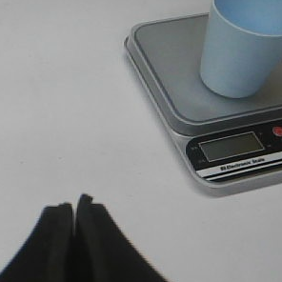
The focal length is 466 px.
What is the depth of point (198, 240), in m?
0.377
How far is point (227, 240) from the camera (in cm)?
37.8
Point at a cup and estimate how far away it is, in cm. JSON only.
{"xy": [249, 39], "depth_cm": 36.6}
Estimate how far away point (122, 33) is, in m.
0.546
